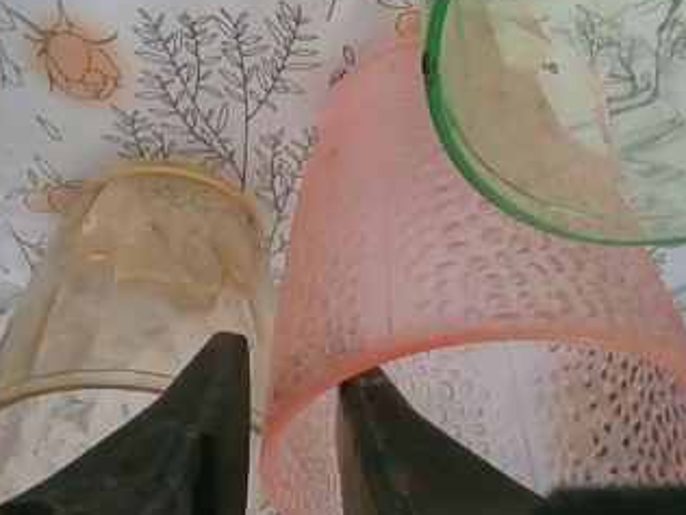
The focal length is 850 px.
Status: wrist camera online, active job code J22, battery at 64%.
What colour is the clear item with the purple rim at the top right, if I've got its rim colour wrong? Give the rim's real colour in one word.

Green

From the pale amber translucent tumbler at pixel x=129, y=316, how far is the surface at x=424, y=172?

I get 2.6 inches.

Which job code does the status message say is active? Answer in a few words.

Job code J22

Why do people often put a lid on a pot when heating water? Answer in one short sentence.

A lid keeps heat in, so the water boils faster.

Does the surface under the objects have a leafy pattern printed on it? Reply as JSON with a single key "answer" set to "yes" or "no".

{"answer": "yes"}

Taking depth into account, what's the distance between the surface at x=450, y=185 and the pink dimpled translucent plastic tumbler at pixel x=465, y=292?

Around 0.9 inches.

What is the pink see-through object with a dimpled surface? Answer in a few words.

A plastic tumbler

